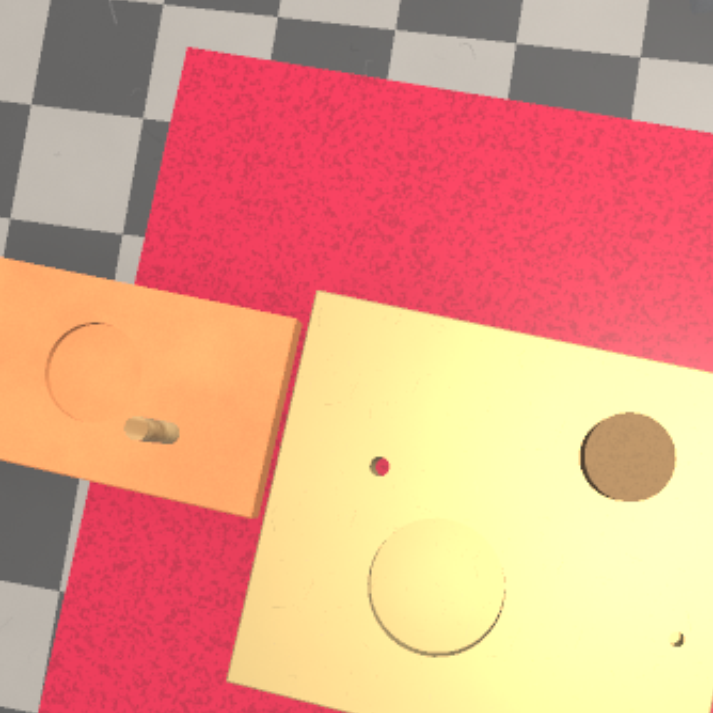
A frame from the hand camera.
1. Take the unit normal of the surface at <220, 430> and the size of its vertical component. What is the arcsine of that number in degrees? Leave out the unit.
90
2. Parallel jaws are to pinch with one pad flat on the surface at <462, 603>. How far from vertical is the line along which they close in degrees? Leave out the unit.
0
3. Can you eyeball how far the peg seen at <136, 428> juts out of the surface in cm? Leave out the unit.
3
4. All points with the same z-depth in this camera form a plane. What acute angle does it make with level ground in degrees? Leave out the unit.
10
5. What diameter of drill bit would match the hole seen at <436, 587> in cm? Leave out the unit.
4
